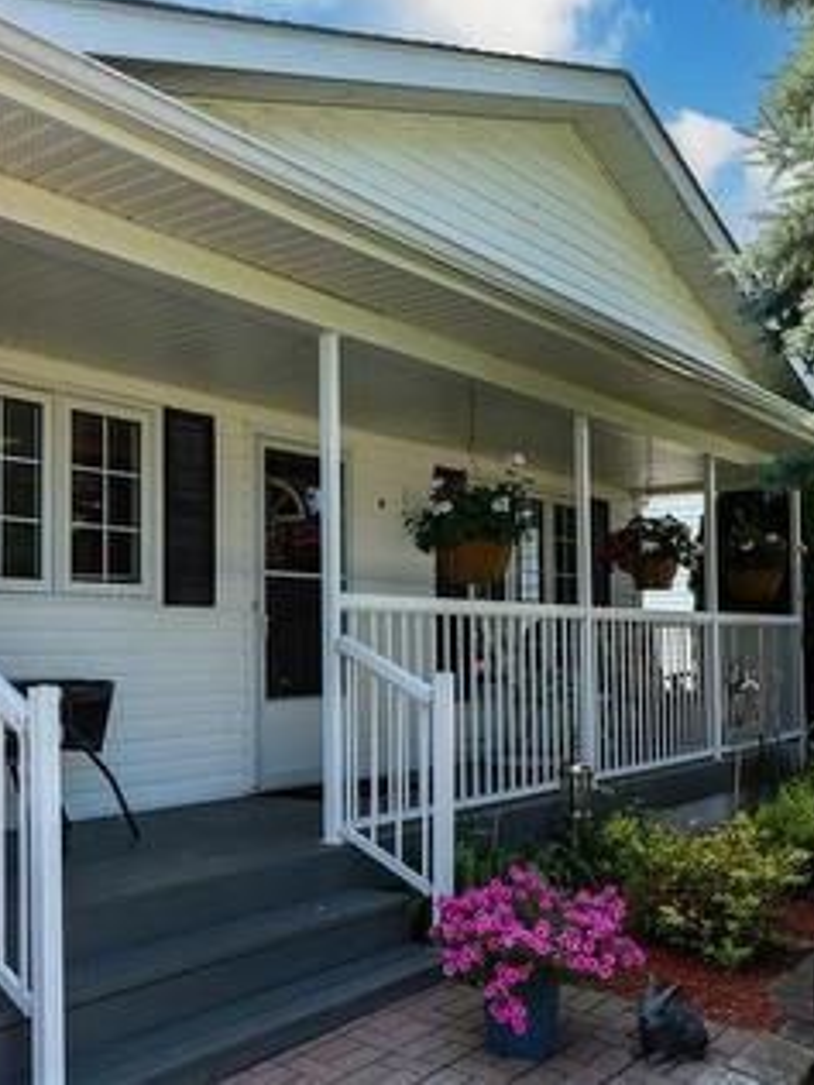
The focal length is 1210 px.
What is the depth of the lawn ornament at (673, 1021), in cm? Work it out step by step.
Endpoints: (673, 984), (673, 1061)
Physical size ≈ 26.2 cm
Apparent size = 1061 - 984 = 77 px
Distance = focal length × physical size / apparent size = 1210 × 26.2 / 77 = 411.7 cm
